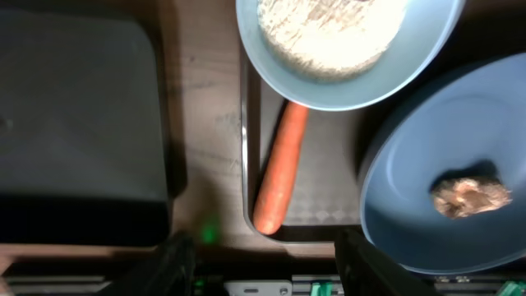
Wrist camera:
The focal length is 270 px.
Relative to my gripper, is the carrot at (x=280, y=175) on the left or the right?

Right

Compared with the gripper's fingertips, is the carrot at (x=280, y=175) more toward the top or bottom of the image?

Top

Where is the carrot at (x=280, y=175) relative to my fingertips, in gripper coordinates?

1.3 centimetres right, 4.5 centimetres down, 11.8 centimetres forward

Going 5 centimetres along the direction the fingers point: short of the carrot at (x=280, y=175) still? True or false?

True

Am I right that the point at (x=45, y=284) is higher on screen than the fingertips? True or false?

False

